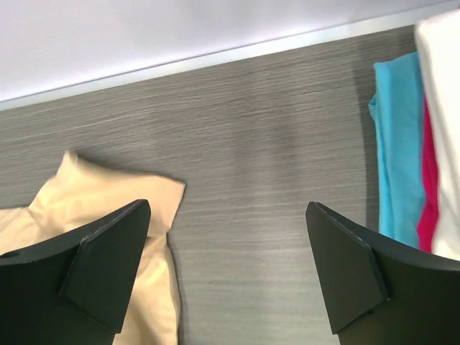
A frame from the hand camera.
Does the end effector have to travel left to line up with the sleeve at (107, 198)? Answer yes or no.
yes
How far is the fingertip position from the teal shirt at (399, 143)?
~0.158 m
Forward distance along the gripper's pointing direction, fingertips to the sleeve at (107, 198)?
~0.111 m
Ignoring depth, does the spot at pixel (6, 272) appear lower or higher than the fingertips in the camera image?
lower
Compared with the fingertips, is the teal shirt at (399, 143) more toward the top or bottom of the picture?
top
